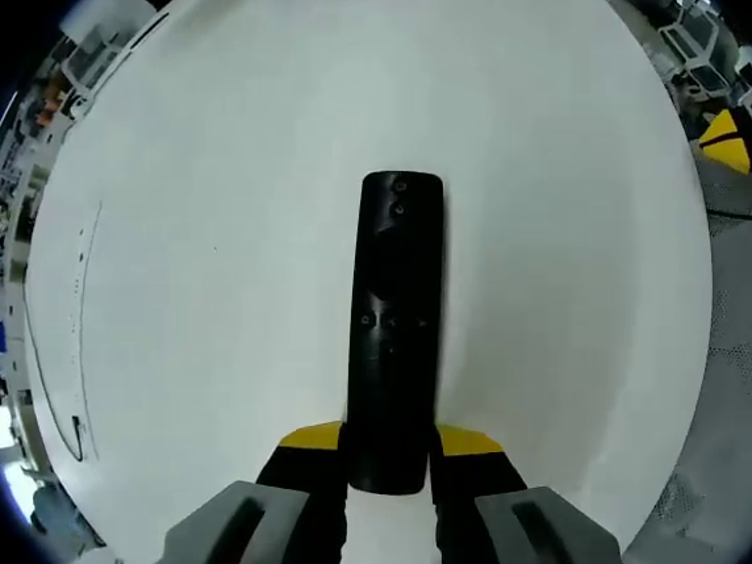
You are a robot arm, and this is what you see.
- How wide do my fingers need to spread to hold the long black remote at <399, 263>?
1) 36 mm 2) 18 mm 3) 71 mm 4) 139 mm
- 1
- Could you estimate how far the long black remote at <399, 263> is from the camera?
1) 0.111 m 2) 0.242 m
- 1
